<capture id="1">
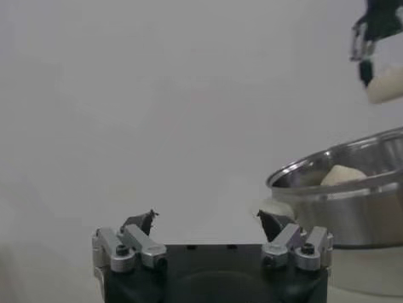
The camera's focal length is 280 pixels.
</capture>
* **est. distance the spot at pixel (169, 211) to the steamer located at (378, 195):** 486 mm
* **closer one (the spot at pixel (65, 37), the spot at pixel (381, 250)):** the spot at pixel (381, 250)
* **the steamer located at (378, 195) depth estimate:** 285 mm
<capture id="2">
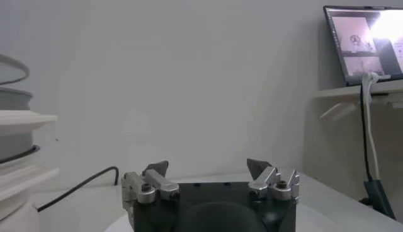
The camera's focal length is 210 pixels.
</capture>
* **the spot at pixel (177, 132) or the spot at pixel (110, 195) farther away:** the spot at pixel (177, 132)
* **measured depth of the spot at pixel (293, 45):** 583 mm
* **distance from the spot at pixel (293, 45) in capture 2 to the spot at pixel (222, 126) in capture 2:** 306 mm
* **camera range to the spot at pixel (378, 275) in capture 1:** 302 mm
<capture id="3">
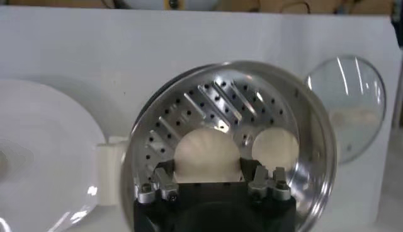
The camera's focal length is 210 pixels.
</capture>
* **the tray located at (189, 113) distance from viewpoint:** 318 mm
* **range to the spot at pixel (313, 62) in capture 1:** 695 mm
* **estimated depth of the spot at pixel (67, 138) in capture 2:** 520 mm
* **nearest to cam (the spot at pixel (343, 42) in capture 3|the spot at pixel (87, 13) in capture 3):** the spot at pixel (87, 13) in capture 3
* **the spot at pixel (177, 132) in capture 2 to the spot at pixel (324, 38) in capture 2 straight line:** 503 mm
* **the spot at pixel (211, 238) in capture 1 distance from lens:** 700 mm
